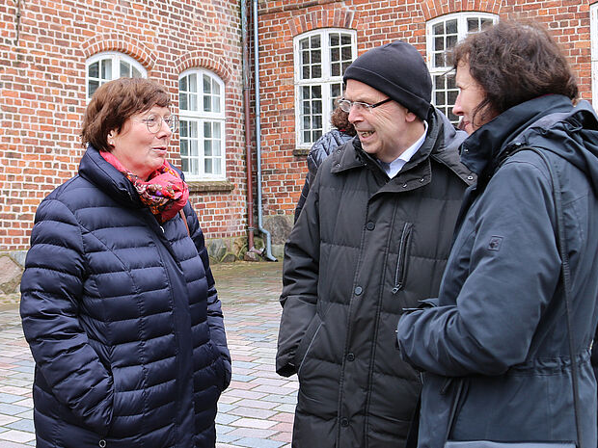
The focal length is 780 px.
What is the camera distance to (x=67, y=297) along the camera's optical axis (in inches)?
104

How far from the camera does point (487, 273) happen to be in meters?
1.79

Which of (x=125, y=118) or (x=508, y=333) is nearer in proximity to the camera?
(x=508, y=333)

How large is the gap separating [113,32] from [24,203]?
3076 mm

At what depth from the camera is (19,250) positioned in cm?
1066

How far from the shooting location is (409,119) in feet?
8.81

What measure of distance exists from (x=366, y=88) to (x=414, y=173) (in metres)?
0.35

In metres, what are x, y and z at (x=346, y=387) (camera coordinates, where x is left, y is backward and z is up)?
(-0.16, -2.57, -0.54)

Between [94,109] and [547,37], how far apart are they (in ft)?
5.49

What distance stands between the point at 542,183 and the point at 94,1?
36.4 ft

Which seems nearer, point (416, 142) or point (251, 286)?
point (416, 142)

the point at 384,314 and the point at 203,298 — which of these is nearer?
the point at 384,314

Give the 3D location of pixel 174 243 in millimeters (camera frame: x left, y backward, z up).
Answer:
(474, -2993, -73)

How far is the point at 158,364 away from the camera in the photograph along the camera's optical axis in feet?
8.92

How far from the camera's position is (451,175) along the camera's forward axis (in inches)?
102

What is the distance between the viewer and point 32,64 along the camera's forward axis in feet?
35.7

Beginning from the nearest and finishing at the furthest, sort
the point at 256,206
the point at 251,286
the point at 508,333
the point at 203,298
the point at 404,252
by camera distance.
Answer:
the point at 508,333, the point at 404,252, the point at 203,298, the point at 251,286, the point at 256,206

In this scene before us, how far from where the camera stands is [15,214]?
1067 cm

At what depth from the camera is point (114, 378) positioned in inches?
103

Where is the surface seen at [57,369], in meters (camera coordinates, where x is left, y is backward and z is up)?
(0.79, -2.58, -0.47)

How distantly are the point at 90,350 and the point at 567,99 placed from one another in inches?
66.3

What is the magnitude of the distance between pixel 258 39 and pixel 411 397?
12905 millimetres

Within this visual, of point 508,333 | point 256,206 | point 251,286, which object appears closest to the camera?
point 508,333
